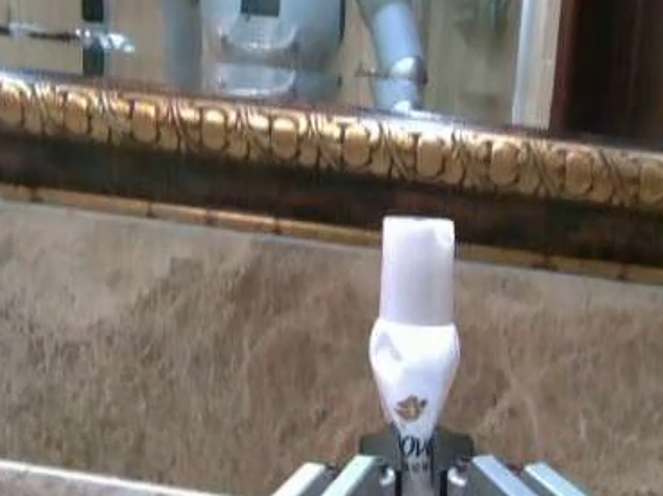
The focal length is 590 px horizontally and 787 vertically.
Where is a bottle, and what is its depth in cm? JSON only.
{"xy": [412, 340], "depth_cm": 21.4}
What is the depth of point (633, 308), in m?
0.325
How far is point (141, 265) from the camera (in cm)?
34.1
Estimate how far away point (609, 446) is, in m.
0.333
